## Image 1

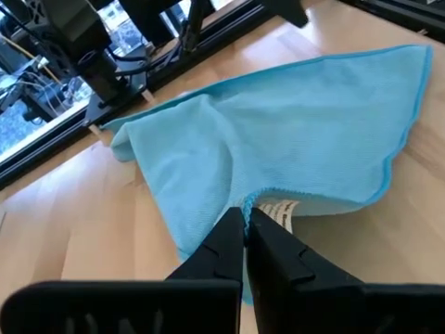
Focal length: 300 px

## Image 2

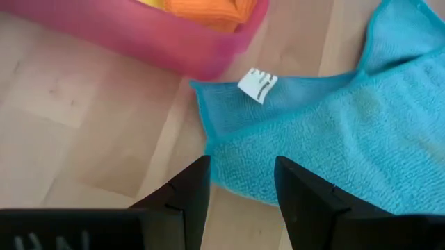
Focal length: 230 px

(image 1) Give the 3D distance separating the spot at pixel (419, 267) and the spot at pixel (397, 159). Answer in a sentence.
I'd say 8.0cm.
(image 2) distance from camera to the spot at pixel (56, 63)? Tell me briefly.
Roughly 14.8cm from the viewpoint.
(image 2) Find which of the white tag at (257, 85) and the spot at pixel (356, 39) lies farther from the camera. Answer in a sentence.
It's the spot at pixel (356, 39).
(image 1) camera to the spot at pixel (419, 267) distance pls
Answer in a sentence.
That's 16.5cm.
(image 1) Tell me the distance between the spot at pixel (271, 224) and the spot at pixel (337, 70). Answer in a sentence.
It's about 25.1cm.
